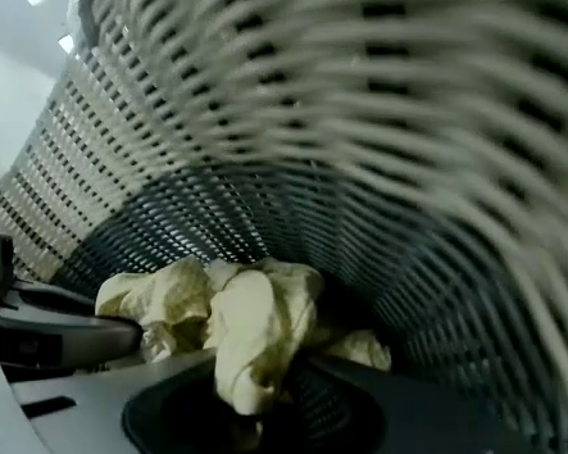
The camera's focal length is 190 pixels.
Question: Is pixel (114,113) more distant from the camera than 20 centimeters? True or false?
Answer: false

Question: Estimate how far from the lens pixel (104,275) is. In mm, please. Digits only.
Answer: 191

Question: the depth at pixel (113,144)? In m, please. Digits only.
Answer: 0.127

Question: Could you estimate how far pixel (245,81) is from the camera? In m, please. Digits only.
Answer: 0.070

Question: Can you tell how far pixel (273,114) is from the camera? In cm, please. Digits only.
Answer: 8.2

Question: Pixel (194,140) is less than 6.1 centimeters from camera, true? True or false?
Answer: false

